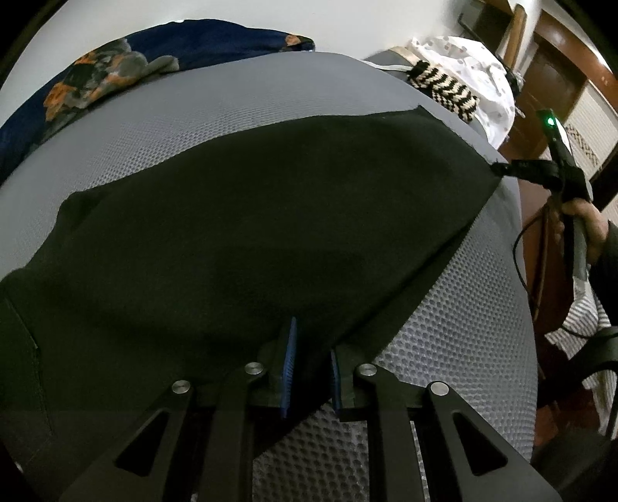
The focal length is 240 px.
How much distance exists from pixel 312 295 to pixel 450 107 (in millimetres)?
805

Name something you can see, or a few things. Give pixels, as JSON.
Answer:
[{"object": "dark blue floral blanket", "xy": [115, 69]}]

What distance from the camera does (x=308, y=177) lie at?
0.17 meters

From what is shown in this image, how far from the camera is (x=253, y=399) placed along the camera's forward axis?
0.206 ft

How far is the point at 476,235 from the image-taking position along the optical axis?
188 millimetres

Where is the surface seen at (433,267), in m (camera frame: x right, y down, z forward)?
(0.090, 0.005, 0.157)

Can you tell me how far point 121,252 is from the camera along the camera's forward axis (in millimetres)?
120

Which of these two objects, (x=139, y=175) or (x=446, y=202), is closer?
(x=139, y=175)

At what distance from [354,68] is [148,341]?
644mm

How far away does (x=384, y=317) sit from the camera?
0.13 m

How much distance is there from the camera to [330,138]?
205 millimetres

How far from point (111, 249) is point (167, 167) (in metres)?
0.09

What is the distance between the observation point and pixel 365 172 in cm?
18.9

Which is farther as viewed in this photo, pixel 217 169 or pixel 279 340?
pixel 217 169

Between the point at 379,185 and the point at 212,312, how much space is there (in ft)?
0.51

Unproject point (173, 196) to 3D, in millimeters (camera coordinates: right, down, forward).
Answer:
(-99, -47, 147)

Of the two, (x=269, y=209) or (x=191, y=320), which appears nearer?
(x=191, y=320)

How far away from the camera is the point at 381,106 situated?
314mm
